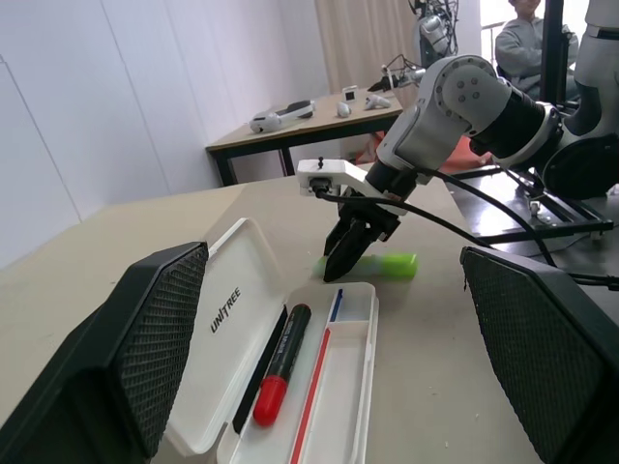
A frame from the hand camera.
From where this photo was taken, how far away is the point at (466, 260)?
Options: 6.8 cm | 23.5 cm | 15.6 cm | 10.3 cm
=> 10.3 cm
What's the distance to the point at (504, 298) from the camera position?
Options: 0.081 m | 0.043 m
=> 0.081 m
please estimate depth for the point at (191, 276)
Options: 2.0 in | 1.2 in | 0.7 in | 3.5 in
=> 3.5 in
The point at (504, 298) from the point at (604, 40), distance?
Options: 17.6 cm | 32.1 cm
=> 32.1 cm
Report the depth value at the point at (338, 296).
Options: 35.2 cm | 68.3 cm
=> 35.2 cm
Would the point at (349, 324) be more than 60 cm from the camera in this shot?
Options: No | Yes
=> No
